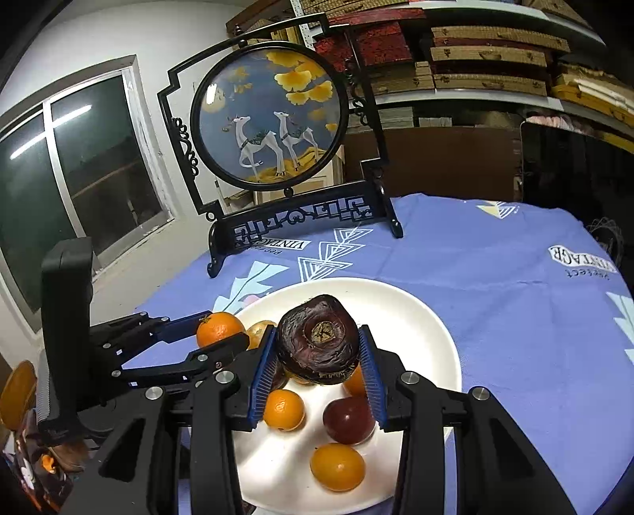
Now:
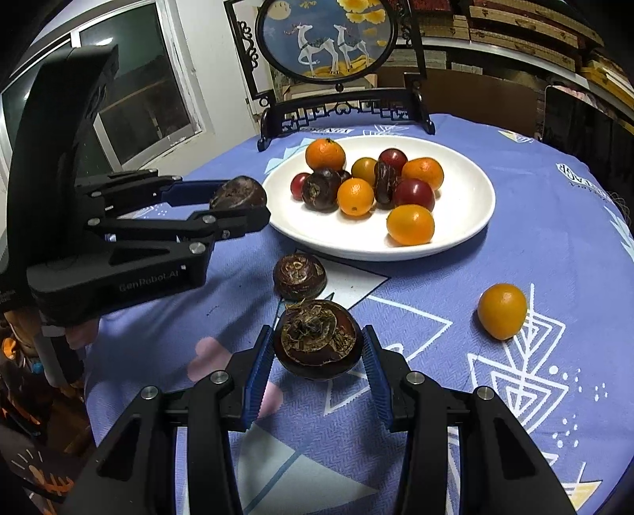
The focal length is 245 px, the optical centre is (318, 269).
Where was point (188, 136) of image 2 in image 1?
[160, 225]
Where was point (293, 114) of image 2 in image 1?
[243, 227]
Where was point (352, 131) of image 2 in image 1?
[308, 244]
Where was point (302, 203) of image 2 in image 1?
hidden
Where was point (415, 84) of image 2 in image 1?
[376, 172]
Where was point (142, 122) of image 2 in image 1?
[116, 205]
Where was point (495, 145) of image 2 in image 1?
[476, 234]
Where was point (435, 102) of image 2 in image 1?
[406, 166]
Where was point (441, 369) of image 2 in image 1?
out of view
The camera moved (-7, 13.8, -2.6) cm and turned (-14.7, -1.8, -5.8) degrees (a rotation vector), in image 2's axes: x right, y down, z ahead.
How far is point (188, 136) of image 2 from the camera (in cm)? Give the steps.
Match in image 1: (160, 225)
Lens distortion: too large to triangulate
Depth ≈ 112.6 cm
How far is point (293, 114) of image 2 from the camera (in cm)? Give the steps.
Match in image 1: (243, 227)
Lens distortion: too large to triangulate
Depth ≈ 49.1 cm
